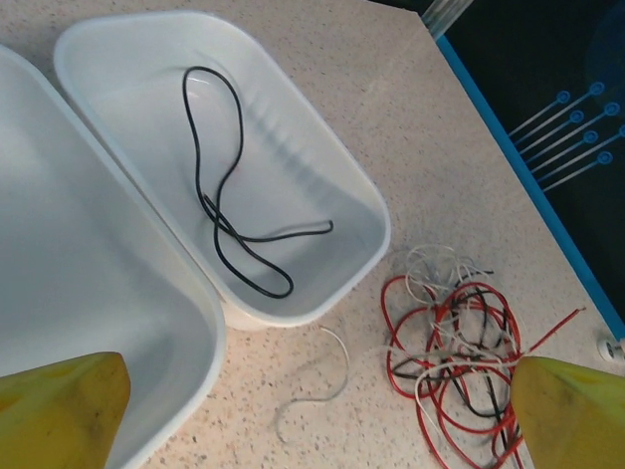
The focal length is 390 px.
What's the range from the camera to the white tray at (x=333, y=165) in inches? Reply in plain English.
The white tray at (x=333, y=165) sits about 13.0 inches away.
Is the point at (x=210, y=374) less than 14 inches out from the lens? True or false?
true
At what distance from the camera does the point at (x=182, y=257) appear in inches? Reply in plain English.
It's about 8.3 inches away.
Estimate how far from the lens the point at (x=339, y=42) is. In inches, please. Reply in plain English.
Looks like 20.0 inches.
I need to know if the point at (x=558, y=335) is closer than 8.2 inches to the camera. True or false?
false
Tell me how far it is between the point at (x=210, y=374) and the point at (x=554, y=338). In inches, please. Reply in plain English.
Looks like 17.1 inches.
